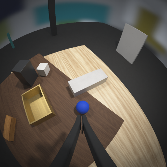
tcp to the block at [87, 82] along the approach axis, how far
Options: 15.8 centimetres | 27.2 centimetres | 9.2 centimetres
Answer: 15.8 centimetres
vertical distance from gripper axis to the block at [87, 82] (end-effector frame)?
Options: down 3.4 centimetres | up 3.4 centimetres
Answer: up 3.4 centimetres
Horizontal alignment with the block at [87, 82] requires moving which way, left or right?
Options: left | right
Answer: right
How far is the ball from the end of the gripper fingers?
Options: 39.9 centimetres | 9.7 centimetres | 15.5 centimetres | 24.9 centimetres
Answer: 9.7 centimetres
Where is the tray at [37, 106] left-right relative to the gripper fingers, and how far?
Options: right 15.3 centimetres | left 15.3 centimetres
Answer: left 15.3 centimetres
